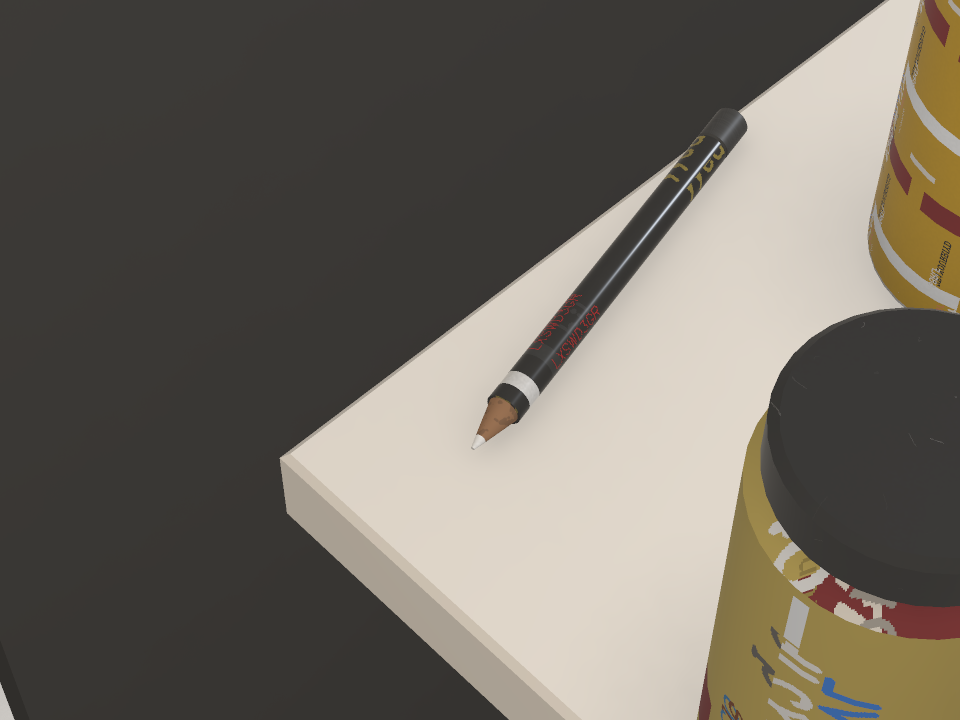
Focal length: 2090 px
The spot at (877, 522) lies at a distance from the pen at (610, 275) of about 202 mm.
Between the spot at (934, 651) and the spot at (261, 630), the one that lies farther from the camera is the spot at (261, 630).
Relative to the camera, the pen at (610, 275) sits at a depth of 550 mm.
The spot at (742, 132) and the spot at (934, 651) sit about 245 mm from each other.
